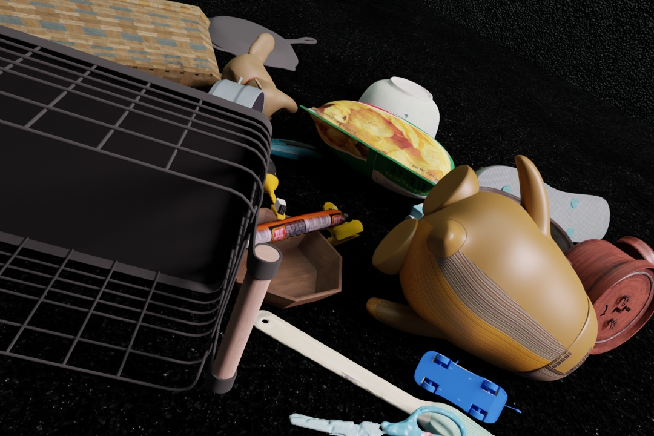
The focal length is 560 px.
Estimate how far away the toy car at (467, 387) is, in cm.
47.5
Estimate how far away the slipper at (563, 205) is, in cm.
81.2
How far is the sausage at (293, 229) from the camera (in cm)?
52.5
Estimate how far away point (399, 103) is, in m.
0.954
